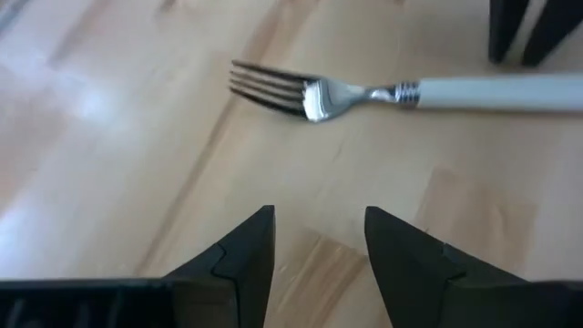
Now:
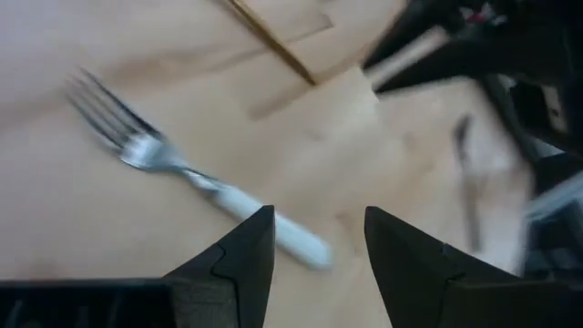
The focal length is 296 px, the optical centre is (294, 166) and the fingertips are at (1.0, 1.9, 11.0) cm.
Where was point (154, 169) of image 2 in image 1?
[338, 113]
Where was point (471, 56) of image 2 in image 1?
out of view
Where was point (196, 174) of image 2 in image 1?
[381, 92]
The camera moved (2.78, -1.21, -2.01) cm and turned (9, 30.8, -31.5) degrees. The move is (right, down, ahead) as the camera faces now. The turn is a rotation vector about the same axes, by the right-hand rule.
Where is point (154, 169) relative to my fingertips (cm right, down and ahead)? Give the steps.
Same point in image 1: (338, 113)
Lens distortion: small
With the camera's turn undone = (338, 113) rotated by (-9, -30.8, 31.5) degrees = (191, 144)
Shift in x = 191 - 154 = 37 px
Pixels from centre = 191 - 294 = -103 px
Depth = (focal length * move right - pixels from centre * move ahead) / shift = (296 * 2.78 - (-103) * (-2.01)) / 37 = (822.88 - 207.03) / 37 = 615.85 / 37 = 16.6 cm
Right of the camera = (x - centre x) * depth / focal length = (154 - 294) * 16.6 / 296 = -7.9 cm
Down from the camera = (y - centre y) * depth / focal length = (169 - 166) * 16.6 / 296 = 0.2 cm
From the fingertips = (right, down, depth) - fingertips = (-7.9, 0.2, 16.6) - (1.0, 1.9, 11.0) = (-8.9, -1.7, 5.6) cm
If I closed now, would that point be between the fingertips? no
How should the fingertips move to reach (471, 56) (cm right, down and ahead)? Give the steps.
Same point in image 1: out of view, so can't triangulate
Depth by eye: about 13.7 cm
Right of the camera: about 8.3 cm
Down from the camera: about -5.2 cm
From the fingertips = (right, down, depth) - fingertips = (8.3, -5.2, 13.7) - (1.0, 1.9, 11.0) = (7.3, -7.1, 2.7) cm
If I closed now, would that point be between the fingertips? no
